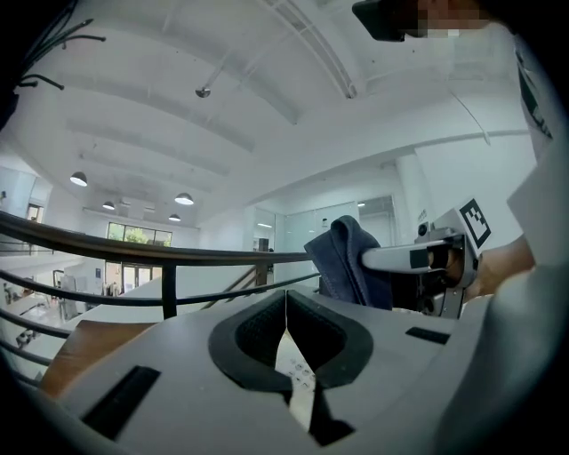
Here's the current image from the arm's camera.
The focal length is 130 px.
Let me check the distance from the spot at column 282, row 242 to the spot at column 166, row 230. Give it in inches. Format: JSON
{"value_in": 215.9}
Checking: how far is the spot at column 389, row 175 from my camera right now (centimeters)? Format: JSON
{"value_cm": 356.5}
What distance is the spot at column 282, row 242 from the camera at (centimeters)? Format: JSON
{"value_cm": 584.8}
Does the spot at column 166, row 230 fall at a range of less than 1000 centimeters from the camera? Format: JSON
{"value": true}
